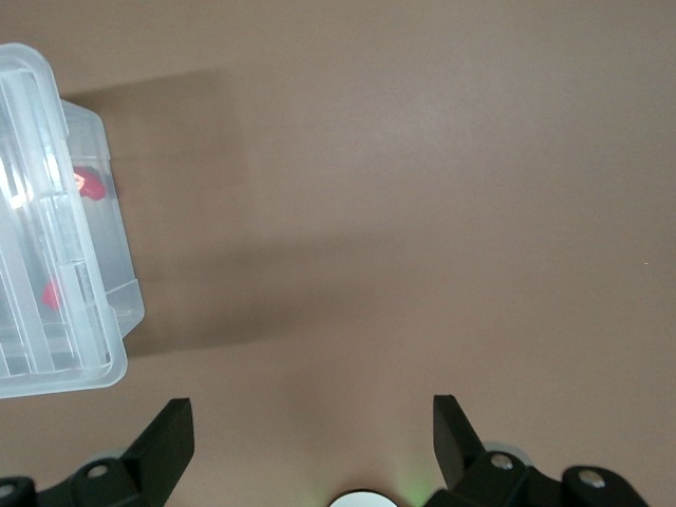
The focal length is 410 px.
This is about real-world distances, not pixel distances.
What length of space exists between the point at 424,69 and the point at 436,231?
22.5 cm

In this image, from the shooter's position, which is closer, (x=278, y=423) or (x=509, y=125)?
(x=509, y=125)

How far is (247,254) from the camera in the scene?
62.6 cm

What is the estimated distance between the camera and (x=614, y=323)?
609 mm

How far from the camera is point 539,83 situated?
0.548m

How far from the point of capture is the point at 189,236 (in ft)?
2.054

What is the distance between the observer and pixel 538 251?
59.4cm

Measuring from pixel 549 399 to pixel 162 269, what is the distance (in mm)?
645

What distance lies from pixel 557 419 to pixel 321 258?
45.6cm

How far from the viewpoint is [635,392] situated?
2.068 feet

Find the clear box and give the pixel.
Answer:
(121,305)

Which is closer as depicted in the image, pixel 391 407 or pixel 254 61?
pixel 254 61

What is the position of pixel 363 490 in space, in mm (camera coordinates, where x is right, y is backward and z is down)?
(40, -696, 404)

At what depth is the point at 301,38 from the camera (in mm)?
557

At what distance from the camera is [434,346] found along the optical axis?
2.081 ft

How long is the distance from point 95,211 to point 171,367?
0.276 m

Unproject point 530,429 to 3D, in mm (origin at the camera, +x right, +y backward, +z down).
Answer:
(307, -654, 281)

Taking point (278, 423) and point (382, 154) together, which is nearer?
point (382, 154)
